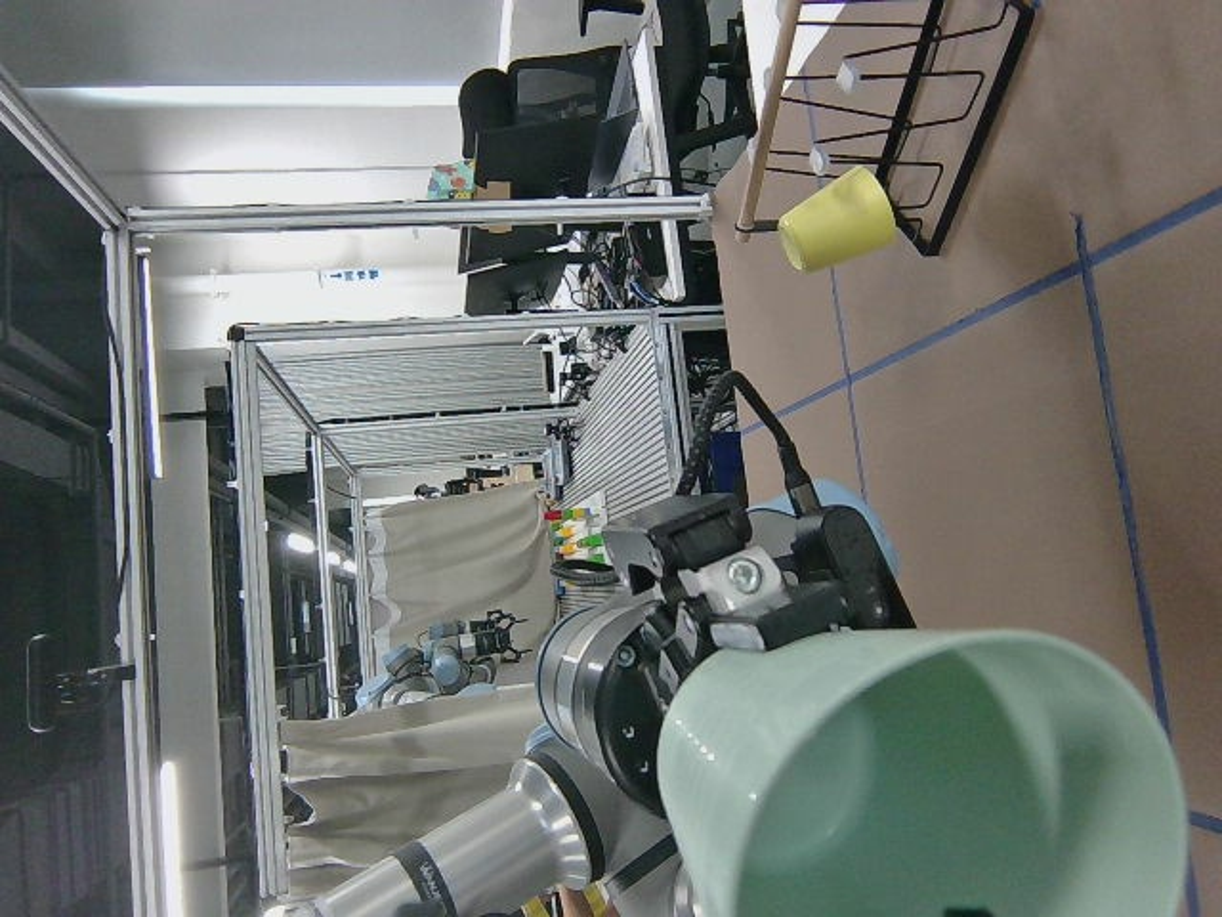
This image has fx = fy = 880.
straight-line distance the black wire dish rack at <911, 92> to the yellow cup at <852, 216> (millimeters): 188
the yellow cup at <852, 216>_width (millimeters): 66
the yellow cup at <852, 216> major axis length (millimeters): 95
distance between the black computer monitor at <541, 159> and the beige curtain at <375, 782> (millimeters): 1613
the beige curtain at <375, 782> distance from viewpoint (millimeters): 1878
